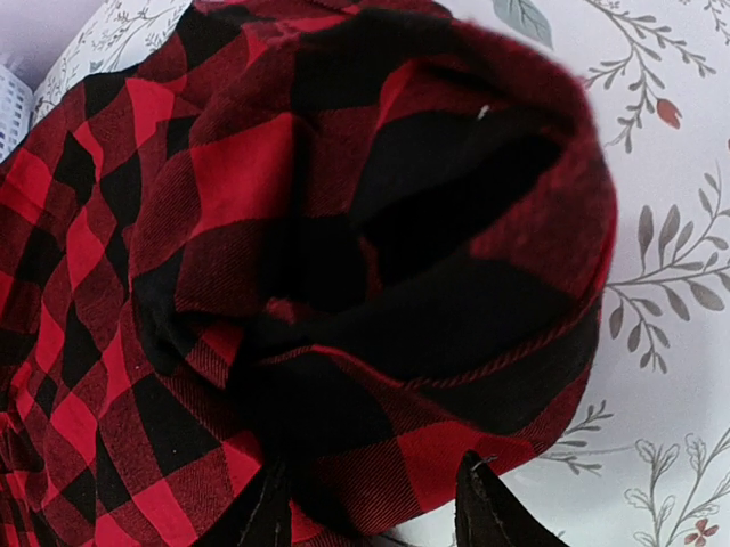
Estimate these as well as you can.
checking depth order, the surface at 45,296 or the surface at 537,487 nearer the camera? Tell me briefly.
The surface at 537,487, by the look of it.
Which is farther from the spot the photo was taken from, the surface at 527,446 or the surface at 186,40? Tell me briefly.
The surface at 186,40 is farther.
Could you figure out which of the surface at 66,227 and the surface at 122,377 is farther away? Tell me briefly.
It's the surface at 66,227.
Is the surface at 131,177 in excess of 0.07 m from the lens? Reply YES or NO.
YES
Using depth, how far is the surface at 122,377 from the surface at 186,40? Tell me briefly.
I get 0.162 m.
